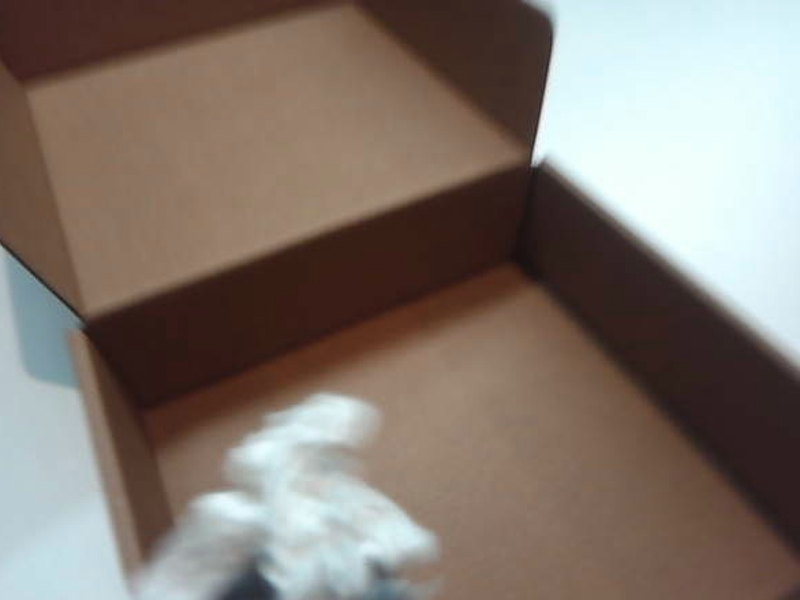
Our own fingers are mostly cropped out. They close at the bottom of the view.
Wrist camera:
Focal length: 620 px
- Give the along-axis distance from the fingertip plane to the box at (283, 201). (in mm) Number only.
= 184
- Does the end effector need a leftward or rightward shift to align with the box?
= left
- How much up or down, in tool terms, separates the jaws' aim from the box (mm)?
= up 2
